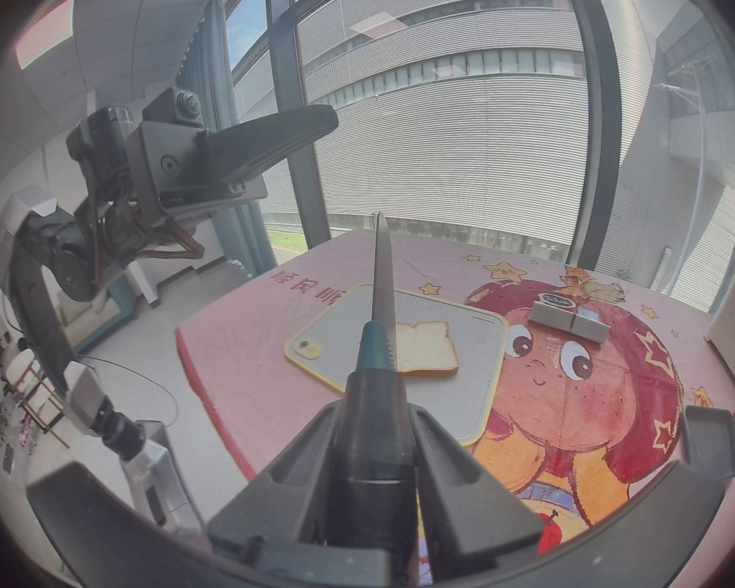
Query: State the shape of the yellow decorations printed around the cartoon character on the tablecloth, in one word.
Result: star
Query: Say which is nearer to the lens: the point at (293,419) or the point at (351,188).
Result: the point at (293,419)
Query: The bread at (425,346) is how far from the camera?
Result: roughly 0.239 m
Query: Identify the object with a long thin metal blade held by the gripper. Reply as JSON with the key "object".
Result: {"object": "knife"}
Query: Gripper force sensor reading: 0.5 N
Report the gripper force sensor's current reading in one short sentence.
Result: The gripper force sensor reads 0.5 N.
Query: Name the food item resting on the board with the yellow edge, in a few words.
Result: a slice of bread
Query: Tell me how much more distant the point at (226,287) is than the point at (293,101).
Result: roughly 1.248 m
